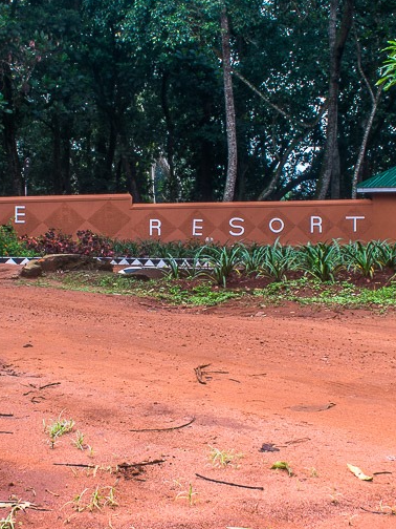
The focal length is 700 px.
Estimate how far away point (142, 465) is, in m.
3.678
